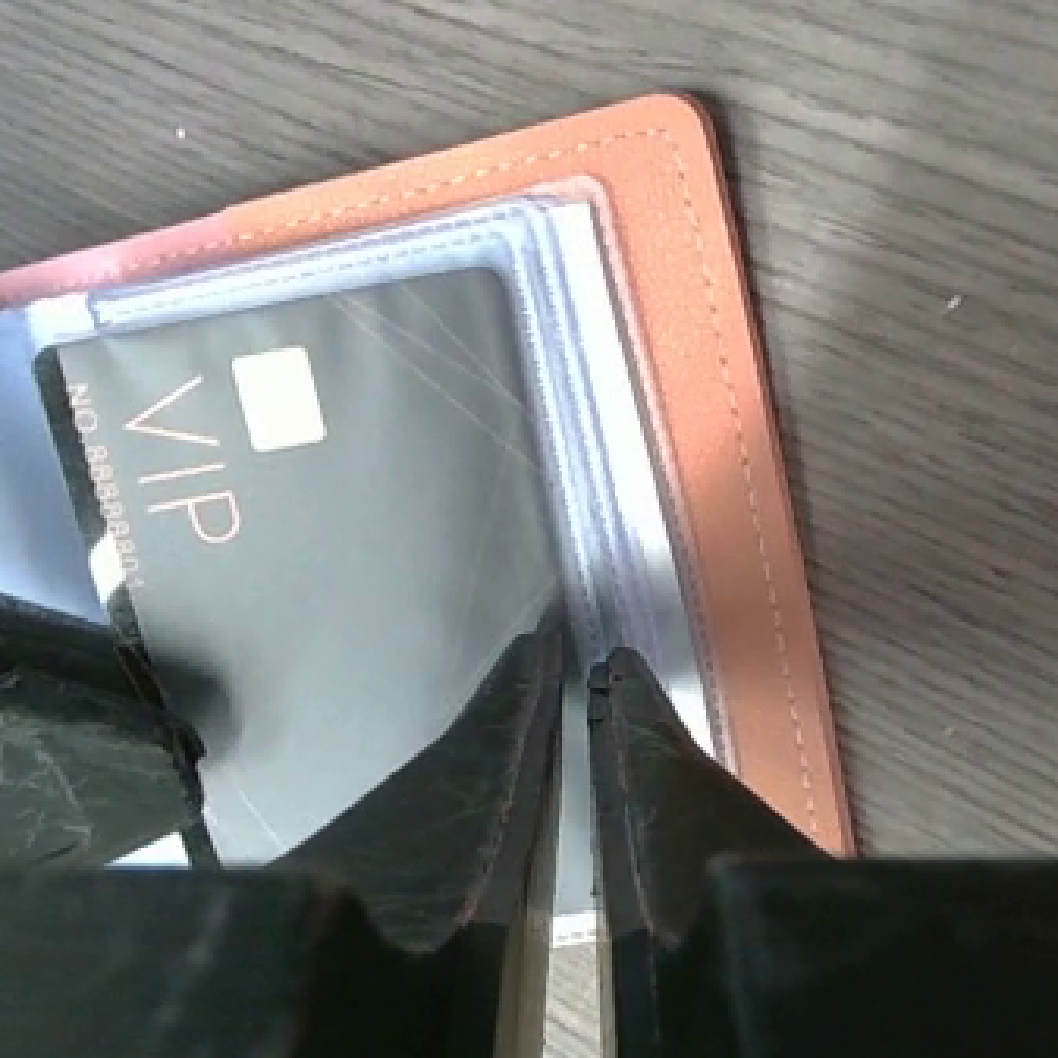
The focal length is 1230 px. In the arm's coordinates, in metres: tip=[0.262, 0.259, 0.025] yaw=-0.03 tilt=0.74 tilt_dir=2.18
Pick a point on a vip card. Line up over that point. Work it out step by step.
Vip card: at (356, 557)
Going straight down, the gripper lands at: (608, 642)
Offset right in the picture ≈ -0.025 m
Offset up in the picture ≈ 0.012 m
Picture right, in the arm's axes = (cos(yaw), sin(yaw)) = (cos(-0.03), sin(-0.03)) = (1.000, -0.030)
Picture up, in the arm's axes = (-sin(yaw), cos(yaw)) = (0.030, 1.000)
Move = offset right × picture right + offset up × picture up = -0.025 × (1.000, -0.030) + 0.012 × (0.030, 1.000) = (-0.025, 0.013) m
New position = tip + move = (0.262, 0.259) + (-0.025, 0.013) = (0.237, 0.272) m
Distance to move = √((-0.025)² + 0.013²) = 0.028 m
Lined up already (within 0.02 m)? 0.028 ≥ 0.02, so no
